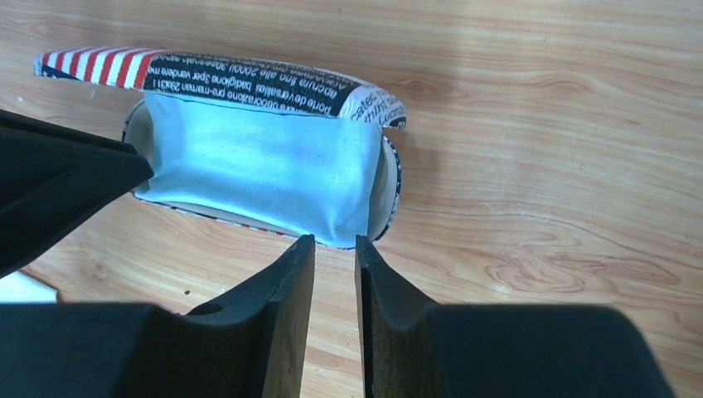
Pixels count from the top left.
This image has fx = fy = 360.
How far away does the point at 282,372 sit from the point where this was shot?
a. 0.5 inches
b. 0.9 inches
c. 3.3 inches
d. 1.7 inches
c
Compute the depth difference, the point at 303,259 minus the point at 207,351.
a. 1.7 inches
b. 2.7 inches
b
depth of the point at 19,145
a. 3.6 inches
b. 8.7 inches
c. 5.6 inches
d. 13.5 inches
c
